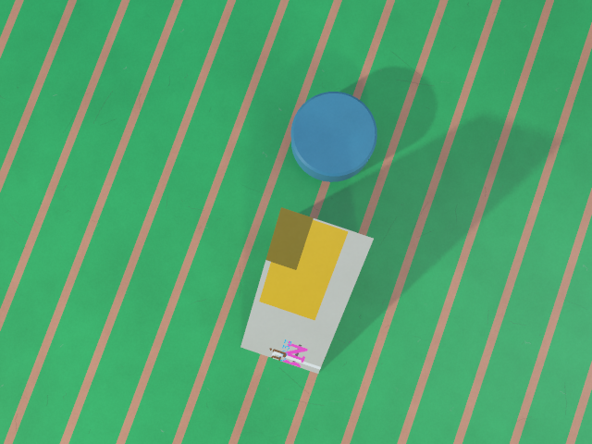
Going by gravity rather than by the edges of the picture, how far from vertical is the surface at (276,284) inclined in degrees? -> 47°
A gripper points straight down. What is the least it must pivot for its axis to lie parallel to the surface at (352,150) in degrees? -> 90°
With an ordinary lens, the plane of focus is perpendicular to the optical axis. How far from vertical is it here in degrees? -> 85°
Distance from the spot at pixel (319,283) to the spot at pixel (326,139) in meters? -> 0.08 m
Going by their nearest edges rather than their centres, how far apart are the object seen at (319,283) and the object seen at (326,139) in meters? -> 0.03 m
